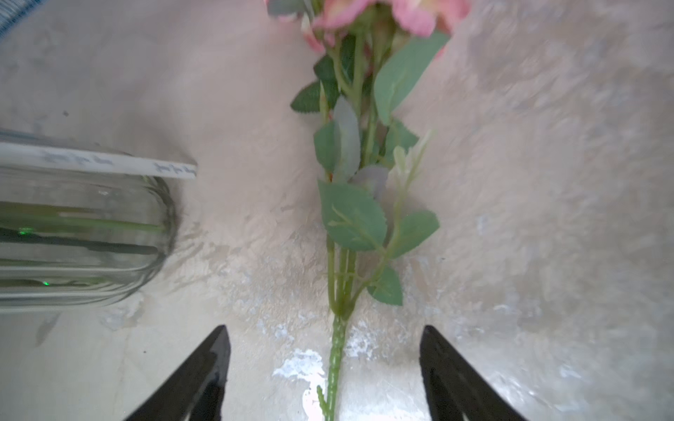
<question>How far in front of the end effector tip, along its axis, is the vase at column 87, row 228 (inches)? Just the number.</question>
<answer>2.0</answer>
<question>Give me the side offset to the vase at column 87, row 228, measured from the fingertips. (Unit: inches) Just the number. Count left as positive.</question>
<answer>5.5</answer>
